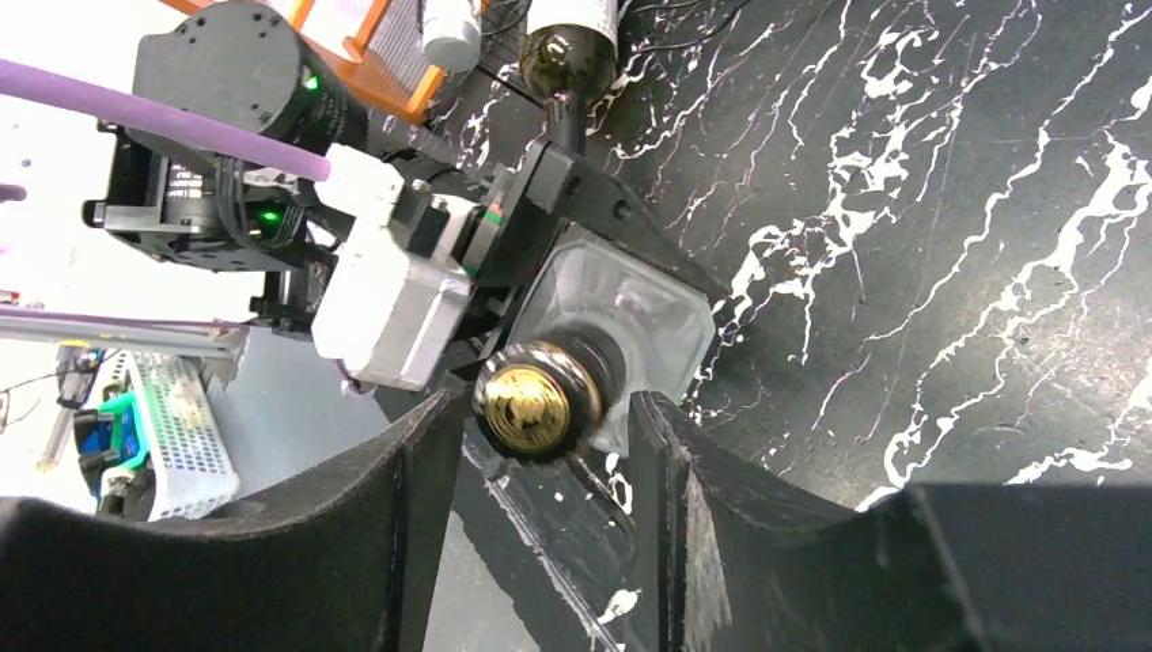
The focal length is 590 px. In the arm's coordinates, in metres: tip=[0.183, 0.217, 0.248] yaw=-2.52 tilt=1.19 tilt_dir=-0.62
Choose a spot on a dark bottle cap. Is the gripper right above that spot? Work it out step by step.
Dark bottle cap: at (549, 383)
Going straight down, the gripper lands at: (826, 425)
Gap right in the picture ≈ -0.011 m
Gap up in the picture ≈ 0.007 m
Picture right, in the arm's axes = (cos(yaw), sin(yaw)) = (cos(-2.52), sin(-2.52)) = (-0.813, -0.582)
Picture up, in the arm's axes = (-sin(yaw), cos(yaw)) = (0.582, -0.813)
Move = gap right × picture right + gap up × picture up = -0.011 × (-0.813, -0.582) + 0.007 × (0.582, -0.813) = (0.013, 0.001) m
New position = tip + move = (0.183, 0.217) + (0.013, 0.001) = (0.196, 0.218) m
Length of the move = √(0.013² + 0.001²) = 0.013 m
Lined up (within 0.02 m)? 0.013 < 0.02, so yes
